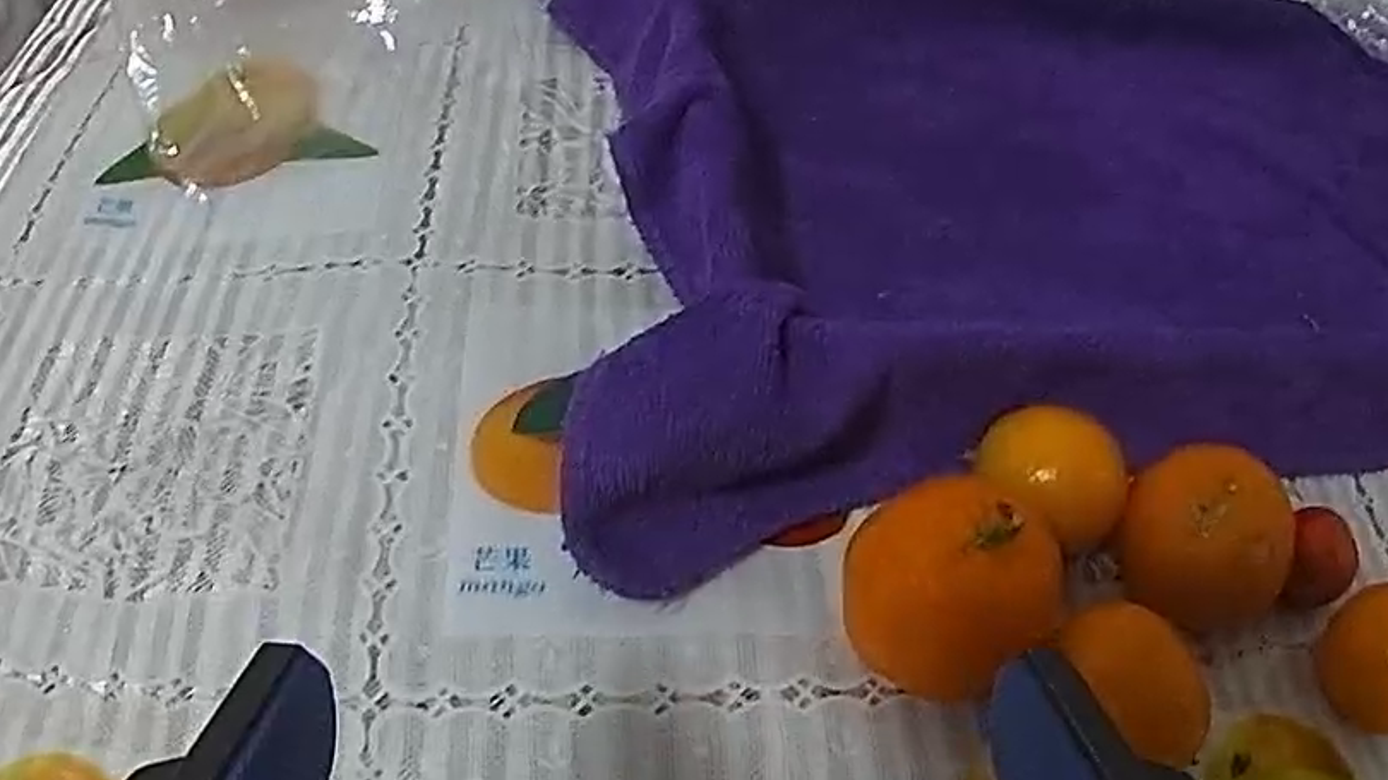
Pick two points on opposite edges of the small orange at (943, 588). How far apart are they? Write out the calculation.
Actual size ≈ 4.1 cm
Endpoints: (861, 655), (1034, 516)
Size in pixels = √((1034 - 861)² + (655 - 516)²) = 222 px
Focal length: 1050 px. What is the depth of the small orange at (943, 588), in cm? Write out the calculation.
Distance = focal length × actual size / size in pixels = 1050 × 4.1 / 222 = 19.4 cm
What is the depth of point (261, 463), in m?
0.221
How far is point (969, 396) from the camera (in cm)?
21.5
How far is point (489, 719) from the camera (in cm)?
18.6
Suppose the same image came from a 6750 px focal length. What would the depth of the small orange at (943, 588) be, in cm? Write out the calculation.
Distance = focal length × actual size / size in pixels = 6750 × 4.1 / 222 = 124.7 cm
